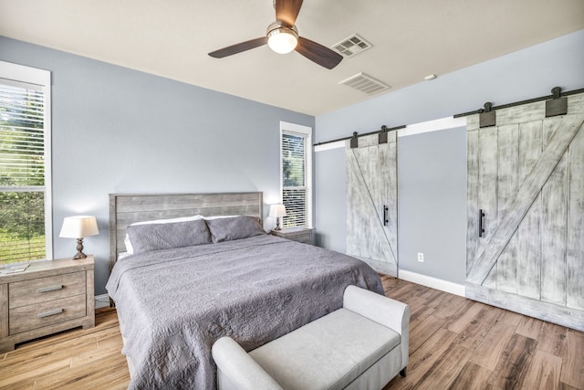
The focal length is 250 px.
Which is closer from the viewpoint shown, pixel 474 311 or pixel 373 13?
pixel 373 13

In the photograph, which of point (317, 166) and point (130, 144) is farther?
point (317, 166)

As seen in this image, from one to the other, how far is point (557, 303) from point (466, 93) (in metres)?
2.43

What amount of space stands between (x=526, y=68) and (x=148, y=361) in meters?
4.11

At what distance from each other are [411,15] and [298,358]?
272 centimetres

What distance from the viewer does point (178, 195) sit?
3.36 m

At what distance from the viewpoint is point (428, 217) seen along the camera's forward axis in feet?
11.3

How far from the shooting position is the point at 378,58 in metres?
2.84

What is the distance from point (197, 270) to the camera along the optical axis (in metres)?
2.13

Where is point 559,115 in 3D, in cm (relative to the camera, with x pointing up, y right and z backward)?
(77, 260, -245)

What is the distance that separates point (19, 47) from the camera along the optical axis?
2482 mm

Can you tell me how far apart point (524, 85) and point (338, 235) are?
3.20 metres

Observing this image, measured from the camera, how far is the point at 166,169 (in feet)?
10.8

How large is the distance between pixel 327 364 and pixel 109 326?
91.2 inches

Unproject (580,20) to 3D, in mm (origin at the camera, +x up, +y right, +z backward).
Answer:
(1537, 2547, -2227)

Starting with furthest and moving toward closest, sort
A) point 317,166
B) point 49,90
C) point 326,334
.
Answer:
point 317,166, point 49,90, point 326,334

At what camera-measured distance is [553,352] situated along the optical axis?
6.79 feet

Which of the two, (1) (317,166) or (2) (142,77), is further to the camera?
(1) (317,166)

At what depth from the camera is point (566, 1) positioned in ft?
6.55

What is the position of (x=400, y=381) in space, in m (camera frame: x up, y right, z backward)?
(-1.32, 0.77, -1.79)

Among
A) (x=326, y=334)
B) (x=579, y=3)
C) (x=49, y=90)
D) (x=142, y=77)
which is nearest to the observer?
(x=326, y=334)

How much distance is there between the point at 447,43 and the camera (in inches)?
100

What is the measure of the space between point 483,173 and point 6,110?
5049mm
